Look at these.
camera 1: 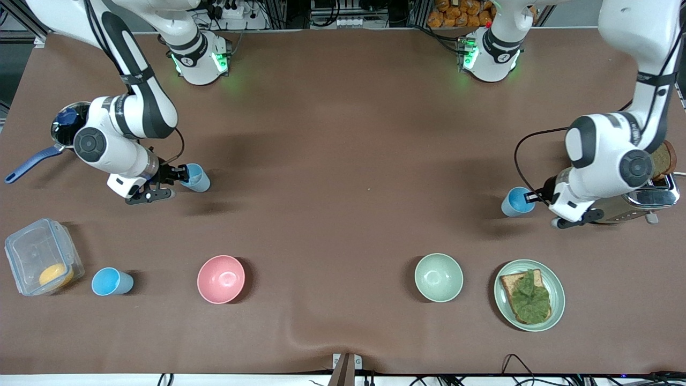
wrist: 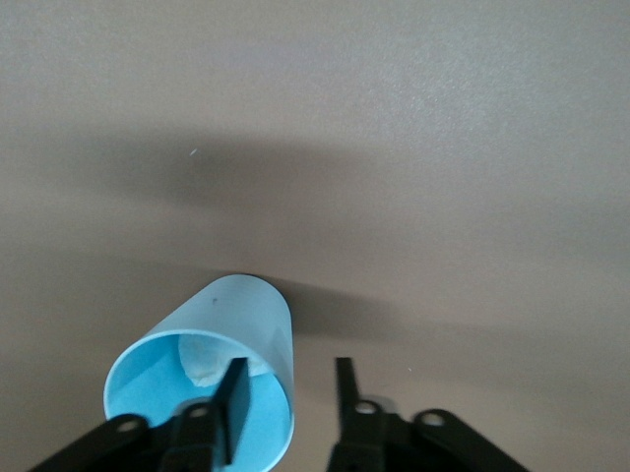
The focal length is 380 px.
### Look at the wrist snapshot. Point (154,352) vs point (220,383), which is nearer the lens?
point (220,383)

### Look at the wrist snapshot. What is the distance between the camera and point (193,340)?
approx. 21.3 cm

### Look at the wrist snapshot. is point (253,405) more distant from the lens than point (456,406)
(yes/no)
no

